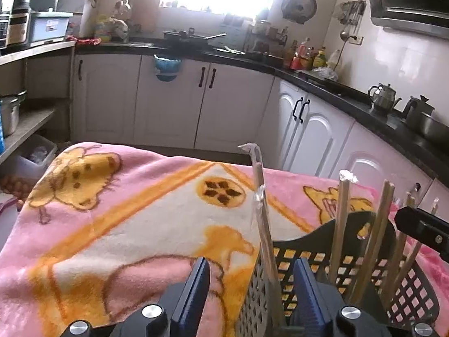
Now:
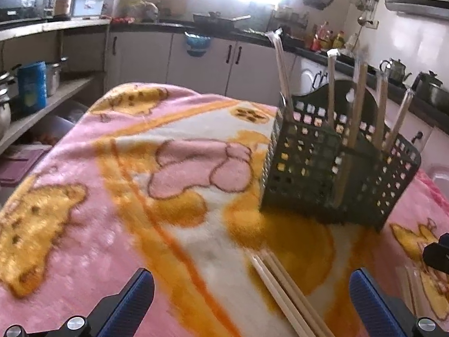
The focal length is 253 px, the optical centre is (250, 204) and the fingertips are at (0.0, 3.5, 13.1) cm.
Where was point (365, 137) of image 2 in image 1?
[374, 286]
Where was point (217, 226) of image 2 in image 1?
out of view
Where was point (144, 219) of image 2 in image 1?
out of view
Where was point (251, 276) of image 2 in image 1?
out of view
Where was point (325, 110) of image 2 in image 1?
[326, 255]
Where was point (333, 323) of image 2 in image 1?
out of view
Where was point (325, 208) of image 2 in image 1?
out of view
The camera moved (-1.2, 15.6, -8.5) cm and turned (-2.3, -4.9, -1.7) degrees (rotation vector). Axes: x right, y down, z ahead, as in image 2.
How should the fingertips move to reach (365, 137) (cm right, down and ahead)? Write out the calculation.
In image 1: (374, 286)
Lens distortion: too large to triangulate
Estimated depth: about 27.9 cm
Right of the camera: about 14.1 cm
Down from the camera: about -8.2 cm
From the fingertips = (right, down, depth) - fingertips = (14.1, -8.2, 27.9) - (0.0, 3.5, 13.1) = (14.1, -11.7, 14.8) cm
Between the fingers? no
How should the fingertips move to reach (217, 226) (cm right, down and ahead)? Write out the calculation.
In image 1: out of view, so can't triangulate
Estimated depth: about 25.4 cm
Right of the camera = (x - centre x) * depth / focal length = (217 - 250) * 25.4 / 253 = -3.3 cm
Down from the camera = (y - centre y) * depth / focal length = (226 - 204) * 25.4 / 253 = 2.2 cm
From the fingertips = (right, down, depth) - fingertips = (-3.3, 2.2, 25.4) - (0.0, 3.5, 13.1) = (-3.3, -1.3, 12.3) cm
Between the fingers? no
